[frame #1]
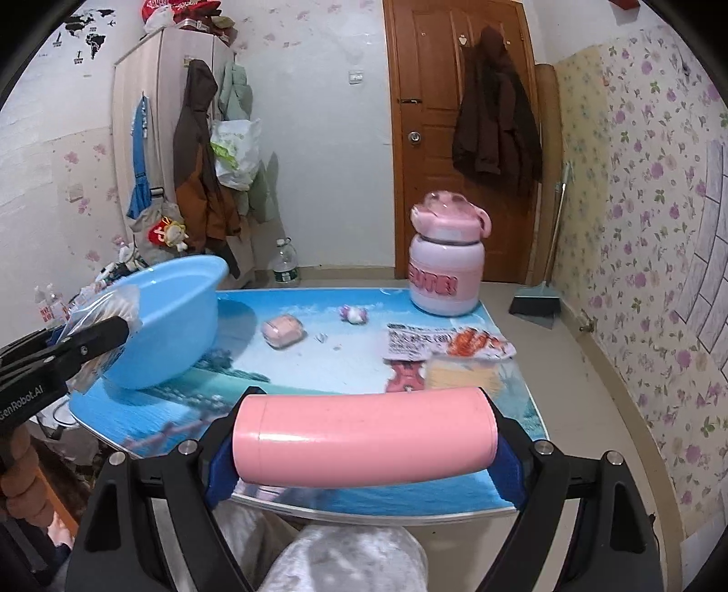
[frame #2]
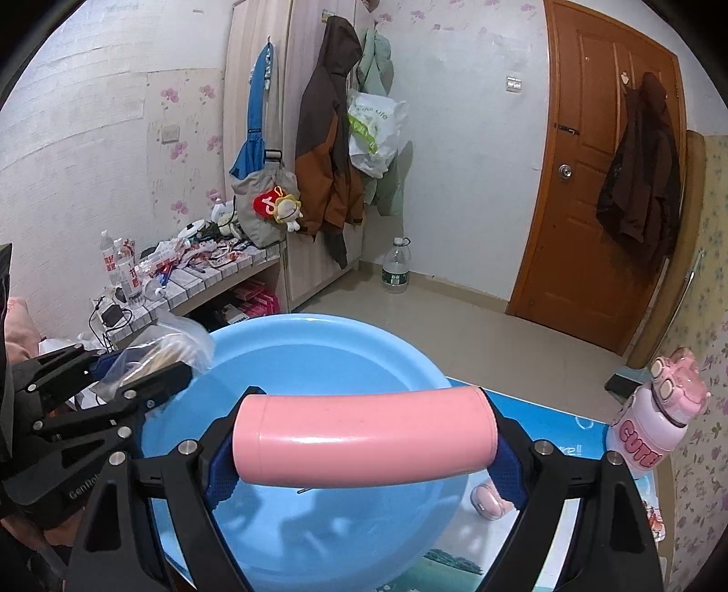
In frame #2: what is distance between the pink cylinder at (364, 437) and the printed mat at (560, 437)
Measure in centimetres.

32.2 centimetres.

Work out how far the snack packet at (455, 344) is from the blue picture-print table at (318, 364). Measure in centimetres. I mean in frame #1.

15.3 centimetres.

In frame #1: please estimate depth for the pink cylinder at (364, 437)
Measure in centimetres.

7.9 centimetres.

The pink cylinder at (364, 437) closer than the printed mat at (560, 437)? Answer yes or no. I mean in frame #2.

Yes.

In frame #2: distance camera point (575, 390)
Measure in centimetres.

100.5 centimetres.

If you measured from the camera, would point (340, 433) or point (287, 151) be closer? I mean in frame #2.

Point (340, 433).

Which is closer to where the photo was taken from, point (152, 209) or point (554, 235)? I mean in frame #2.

Point (152, 209).

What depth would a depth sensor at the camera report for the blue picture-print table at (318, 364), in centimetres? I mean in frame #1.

29.5 centimetres.

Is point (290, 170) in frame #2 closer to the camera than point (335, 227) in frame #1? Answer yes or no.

Yes.

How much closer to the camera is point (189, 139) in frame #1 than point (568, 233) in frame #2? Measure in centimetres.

27.7 centimetres.

